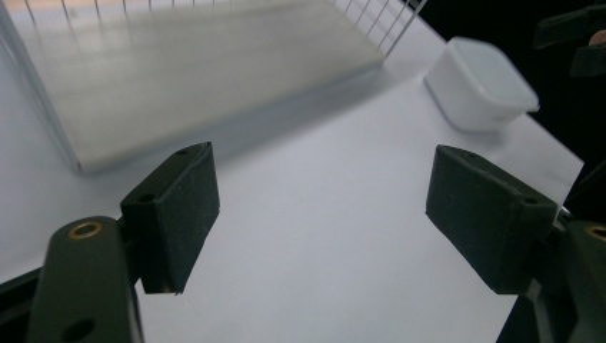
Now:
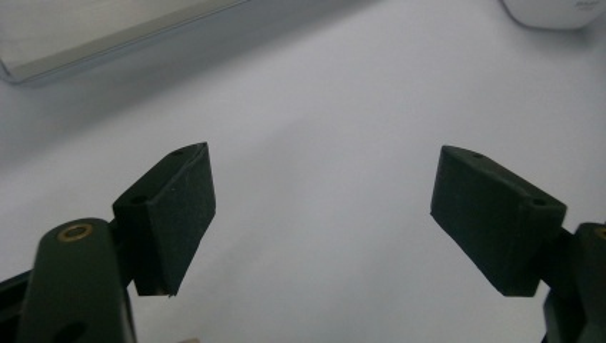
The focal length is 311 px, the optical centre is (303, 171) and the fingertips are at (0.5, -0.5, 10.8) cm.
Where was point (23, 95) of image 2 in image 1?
[85, 182]
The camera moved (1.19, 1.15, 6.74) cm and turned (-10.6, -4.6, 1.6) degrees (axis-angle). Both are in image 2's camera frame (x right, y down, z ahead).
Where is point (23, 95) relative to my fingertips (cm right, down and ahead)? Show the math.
In image 1: (85, 182)
Lens distortion: small
Corrected for the turn = (85, 182) rotated by (10.6, 4.6, -1.6) degrees = (118, 131)
Shift in x = 118 - 23 = 95 px
Pixels from centre = 118 - 303 = -185 px
Depth = (focal length * move right - pixels from centre * move ahead) / shift = (311 * 1.19 - (-185) * 6.74) / 95 = (370.09 - (-1246.9)) / 95 = 1616.99 / 95 = 17.0 cm
Right of the camera: about -15.4 cm
Down from the camera: about -4.3 cm
From the fingertips = (right, down, depth) - fingertips = (-15.4, -4.3, 17.0) - (0.5, -0.5, 10.8) = (-15.9, -3.8, 6.2) cm
Between the fingers? no
